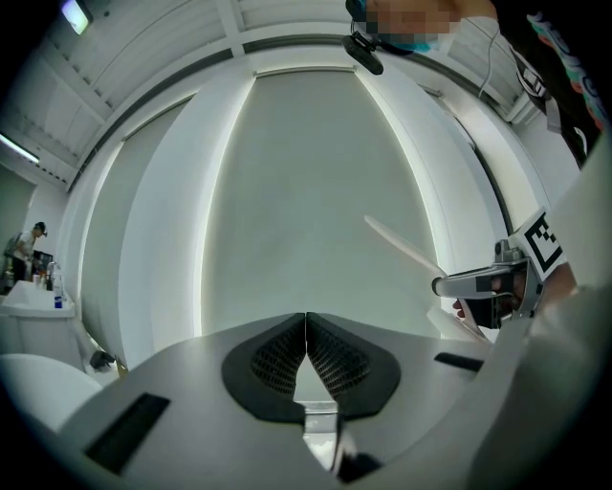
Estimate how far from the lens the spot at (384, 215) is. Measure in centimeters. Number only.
42.9

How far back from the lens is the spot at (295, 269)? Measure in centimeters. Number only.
40.5

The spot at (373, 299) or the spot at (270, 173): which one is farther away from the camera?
spot at (270, 173)

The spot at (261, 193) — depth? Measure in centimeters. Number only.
46.3

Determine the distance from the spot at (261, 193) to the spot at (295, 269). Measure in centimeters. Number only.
27.7

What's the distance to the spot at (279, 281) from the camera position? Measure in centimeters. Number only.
40.0

